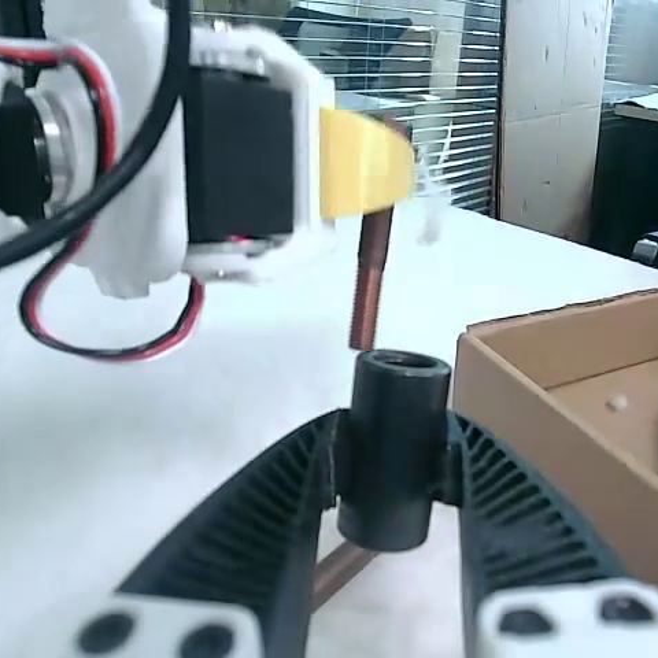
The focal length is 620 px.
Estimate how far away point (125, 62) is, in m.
0.132
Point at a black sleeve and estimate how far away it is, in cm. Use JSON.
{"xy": [387, 444], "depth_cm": 12.1}
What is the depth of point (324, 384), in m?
0.298
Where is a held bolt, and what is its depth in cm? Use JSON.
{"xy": [369, 288], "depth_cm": 20.0}
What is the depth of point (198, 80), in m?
0.135
